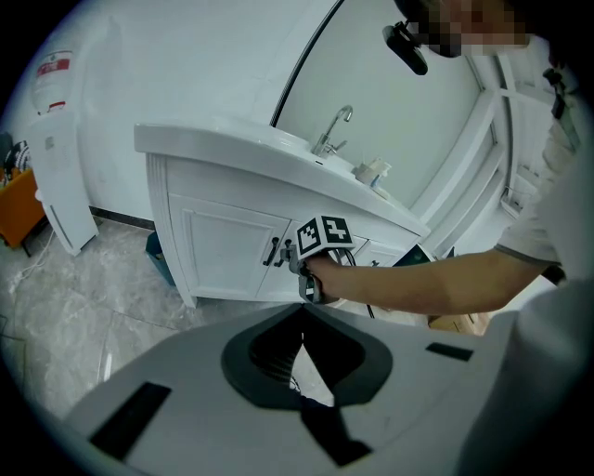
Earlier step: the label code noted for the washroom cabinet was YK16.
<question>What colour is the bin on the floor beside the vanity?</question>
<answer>The bin is blue.</answer>
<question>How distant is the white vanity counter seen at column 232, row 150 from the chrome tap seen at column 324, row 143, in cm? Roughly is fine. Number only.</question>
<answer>56</answer>
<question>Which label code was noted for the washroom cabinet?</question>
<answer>YK16</answer>
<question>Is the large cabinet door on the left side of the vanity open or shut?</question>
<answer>Shut</answer>
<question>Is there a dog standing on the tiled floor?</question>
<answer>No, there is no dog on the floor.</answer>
